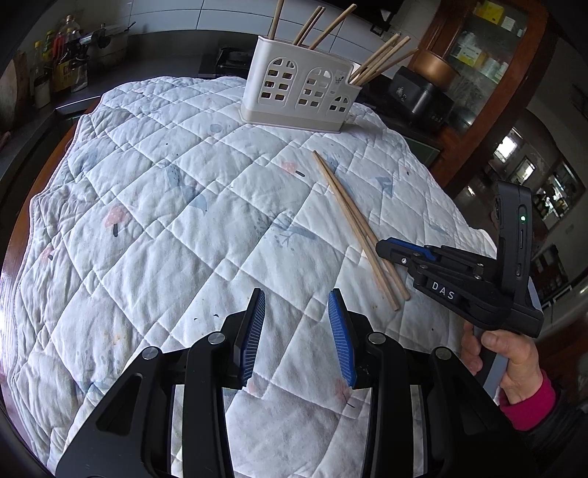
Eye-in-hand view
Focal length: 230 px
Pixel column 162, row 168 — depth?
roughly 220 millimetres
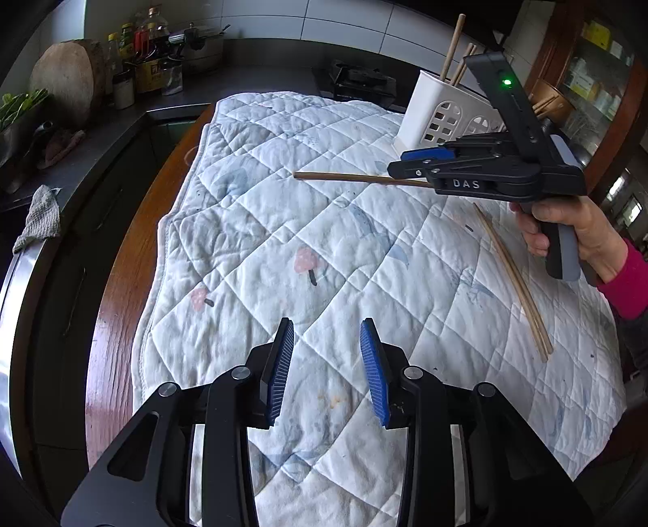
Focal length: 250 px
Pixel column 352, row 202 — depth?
roughly 272 millimetres
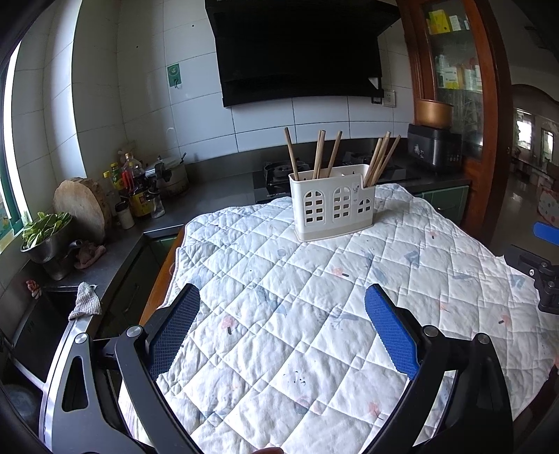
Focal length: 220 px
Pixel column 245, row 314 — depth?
roughly 330 millimetres
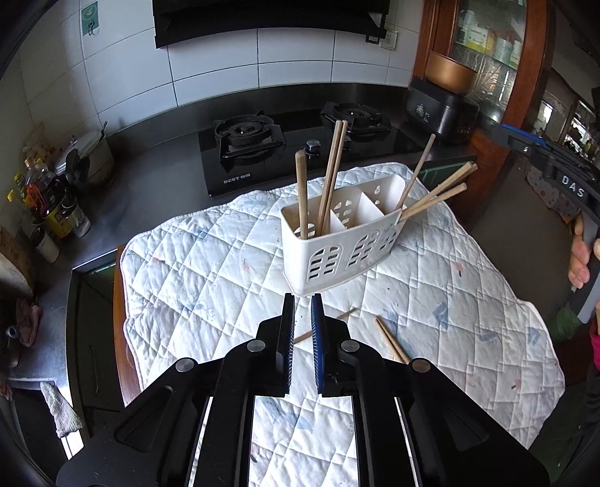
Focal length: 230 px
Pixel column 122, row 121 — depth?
roughly 600 millimetres
